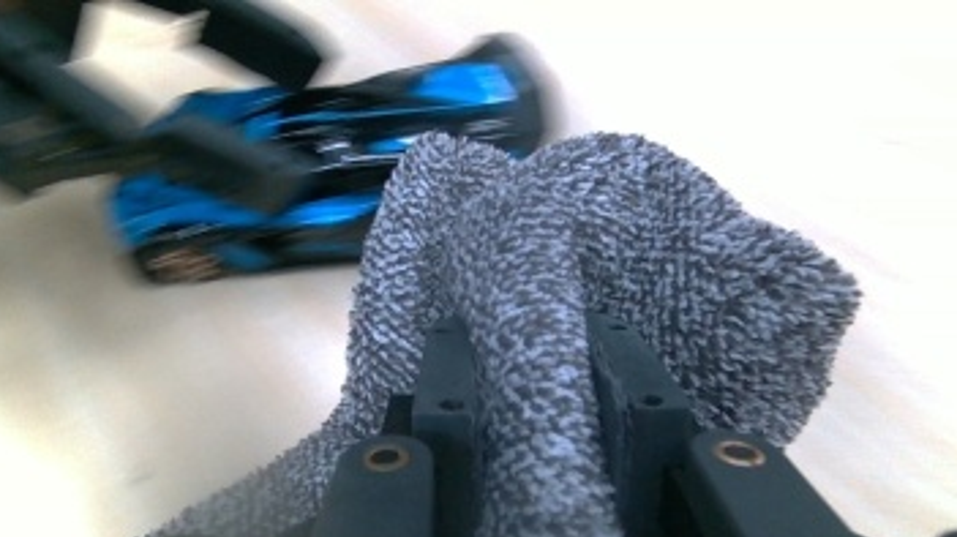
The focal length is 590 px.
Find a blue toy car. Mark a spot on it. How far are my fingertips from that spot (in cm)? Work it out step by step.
Where the fingertips would meet: pixel (519, 372), depth: about 11.2 cm
Blue toy car: pixel (344, 129), depth: about 18.5 cm
Ahead = object depth - fingertip depth = 18.5 - 11.2 = 7.3 cm
Right of the fingertips: about -4.9 cm
Down from the fingertips: about -7.1 cm
Distance = sqrt(ahead^2 + right^2 + down^2) = sqrt(7.3^2 + (-4.9)^2 + (-7.1)^2) = 11.3 cm
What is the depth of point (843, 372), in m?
0.167
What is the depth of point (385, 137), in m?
0.185
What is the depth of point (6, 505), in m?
0.171
